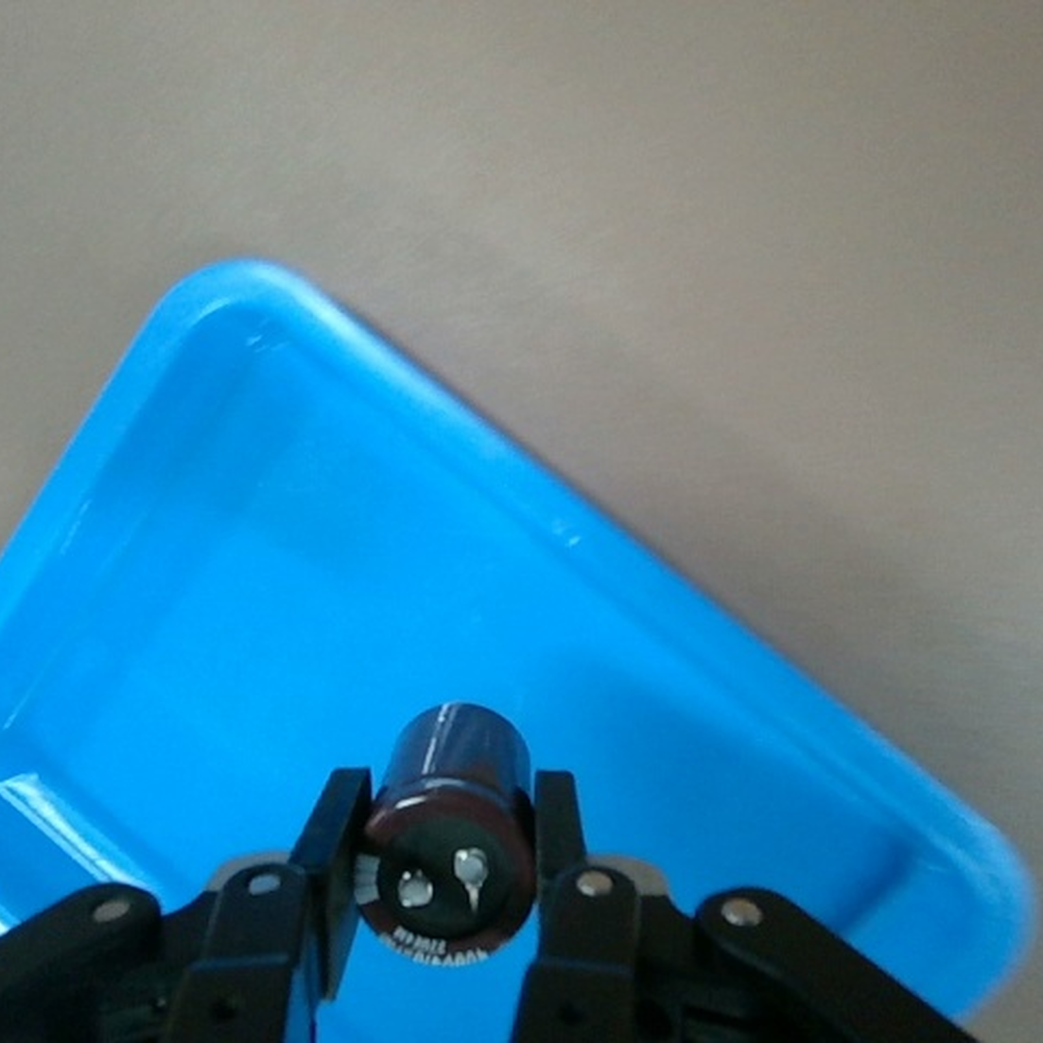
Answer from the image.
(1) Okay, and how long is the capacitor at x=446, y=833?
A: 1.9 in B: 4.0 in
Solution: A
(2) For a two-finger grasp, how wide is the capacitor at x=446, y=833?
A: 0.2 in B: 0.5 in C: 1.1 in D: 2.3 in
Solution: C
(3) What is the distance between the tray at x=235, y=546 and the capacitor at x=446, y=833, measured point to point?
A: 5.1 in B: 7.9 in
Solution: B
